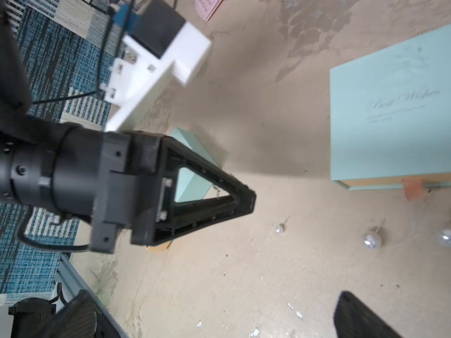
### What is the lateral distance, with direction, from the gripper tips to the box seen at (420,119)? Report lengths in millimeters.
right by 135 mm

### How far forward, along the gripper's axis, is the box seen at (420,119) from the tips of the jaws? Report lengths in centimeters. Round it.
10 cm

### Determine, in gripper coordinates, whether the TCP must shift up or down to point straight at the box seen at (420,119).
up

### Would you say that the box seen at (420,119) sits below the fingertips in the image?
no

